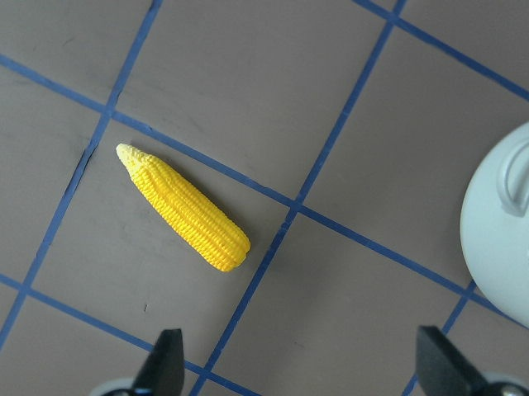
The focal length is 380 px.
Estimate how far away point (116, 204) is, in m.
0.446
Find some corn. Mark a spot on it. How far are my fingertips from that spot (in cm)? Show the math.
Where the fingertips would meet: pixel (296, 336), depth: about 16.0 cm
Corn: pixel (201, 223), depth: about 40.4 cm
Ahead = object depth - fingertip depth = 40.4 - 16.0 = 24.4 cm
Right of the fingertips: about -8.2 cm
Down from the fingertips: about -3.1 cm
Straight-line distance = sqrt(ahead^2 + right^2 + down^2) = sqrt(24.4^2 + (-8.2)^2 + (-3.1)^2) = 25.9 cm
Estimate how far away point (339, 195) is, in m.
0.451
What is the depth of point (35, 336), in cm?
46.2
